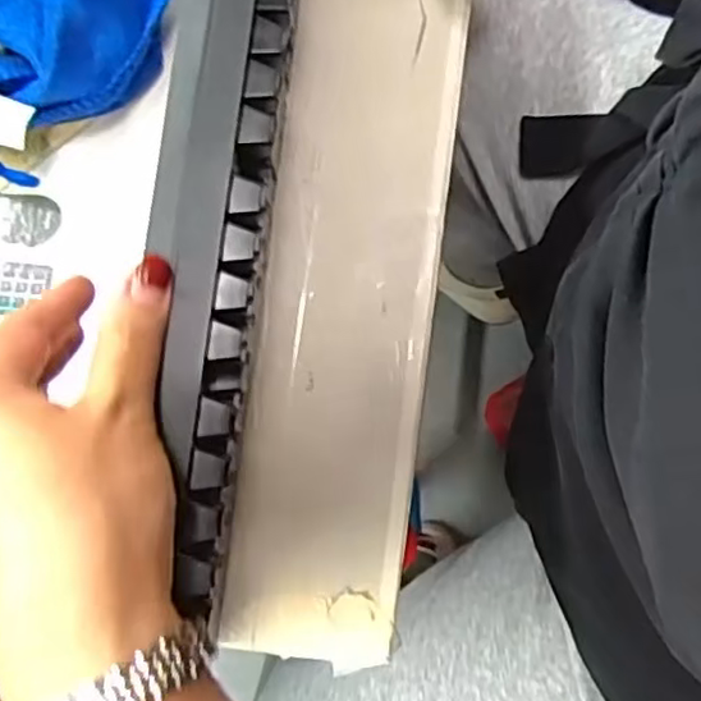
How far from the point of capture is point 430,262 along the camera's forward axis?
42.6 cm

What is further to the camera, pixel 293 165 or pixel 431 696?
pixel 431 696

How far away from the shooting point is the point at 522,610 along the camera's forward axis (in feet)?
1.618

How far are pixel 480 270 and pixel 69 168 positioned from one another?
19.23 inches

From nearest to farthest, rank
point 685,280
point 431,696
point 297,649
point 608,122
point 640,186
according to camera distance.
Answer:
point 685,280 → point 640,186 → point 297,649 → point 608,122 → point 431,696

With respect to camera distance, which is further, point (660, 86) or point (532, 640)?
point (532, 640)

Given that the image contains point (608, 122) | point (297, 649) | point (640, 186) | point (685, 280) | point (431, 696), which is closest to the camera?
point (685, 280)

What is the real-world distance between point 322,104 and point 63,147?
0.473 feet

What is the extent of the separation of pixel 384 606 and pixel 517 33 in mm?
345

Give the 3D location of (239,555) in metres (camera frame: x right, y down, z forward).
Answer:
(-0.053, 0.103, 0.401)

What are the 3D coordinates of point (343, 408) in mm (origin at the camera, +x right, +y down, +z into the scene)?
(-2, 30, 413)

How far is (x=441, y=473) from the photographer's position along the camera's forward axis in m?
1.103

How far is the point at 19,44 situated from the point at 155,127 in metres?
0.074

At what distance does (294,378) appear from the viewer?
1.356ft

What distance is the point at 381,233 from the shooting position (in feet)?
1.411

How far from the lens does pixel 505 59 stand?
476 mm

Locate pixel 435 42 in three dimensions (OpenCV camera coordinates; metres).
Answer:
(0.050, -0.177, 0.441)

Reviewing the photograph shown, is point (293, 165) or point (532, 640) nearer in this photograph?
point (293, 165)

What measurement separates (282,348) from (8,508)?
0.677 ft

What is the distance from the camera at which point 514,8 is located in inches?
18.56

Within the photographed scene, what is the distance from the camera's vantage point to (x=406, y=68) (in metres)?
0.445

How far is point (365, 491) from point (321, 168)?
0.589ft

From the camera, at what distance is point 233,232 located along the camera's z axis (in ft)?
0.993
